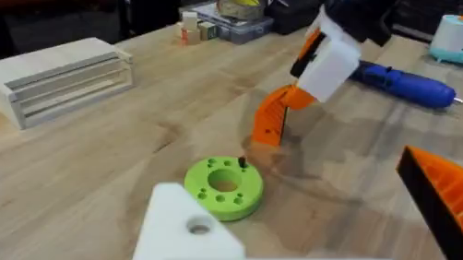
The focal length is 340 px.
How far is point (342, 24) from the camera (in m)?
0.325
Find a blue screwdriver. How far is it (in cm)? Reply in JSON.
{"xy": [409, 79], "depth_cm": 59.0}
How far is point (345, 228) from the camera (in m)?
0.362
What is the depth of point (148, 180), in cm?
39.3
